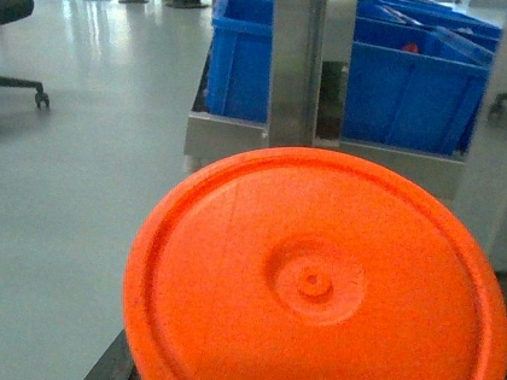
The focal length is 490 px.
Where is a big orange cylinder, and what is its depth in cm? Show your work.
Pixel: (316, 328)
Edges: (126, 321), (506, 321)
Size in the image = 506 - 126 = 380 px
True size: about 5.1 cm
Depth = focal length * true size / size in the image = 490 * 5.1 / 380 = 6.6 cm
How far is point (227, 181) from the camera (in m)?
0.071
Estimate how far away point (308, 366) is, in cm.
6.2
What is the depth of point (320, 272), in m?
0.066
